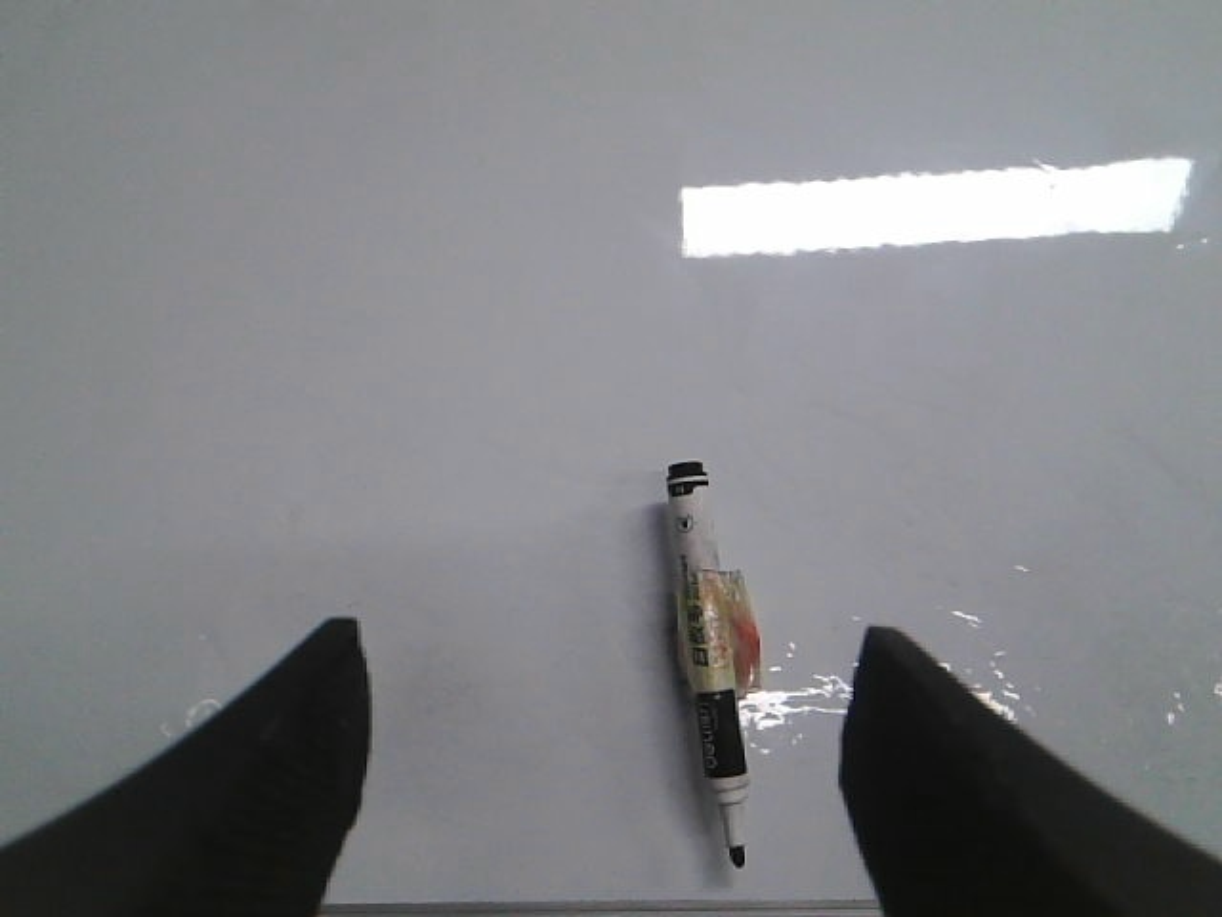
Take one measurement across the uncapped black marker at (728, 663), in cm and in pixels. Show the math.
Actual size ≈ 3.1 cm
Endpoints: (678, 666), (760, 662)
Apparent size = sqrt((760 - 678)^2 + (666 - 662)^2) = 82 px
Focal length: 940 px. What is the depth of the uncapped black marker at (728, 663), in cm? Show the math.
Depth = focal length * actual size / apparent size = 940 * 3.1 / 82 = 35.5 cm
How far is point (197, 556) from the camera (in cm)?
36.5
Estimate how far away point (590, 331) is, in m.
0.383
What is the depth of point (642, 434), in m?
0.373
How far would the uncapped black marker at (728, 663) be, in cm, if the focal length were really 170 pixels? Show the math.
Depth = focal length * actual size / apparent size = 170 * 3.1 / 82 = 6.4 cm
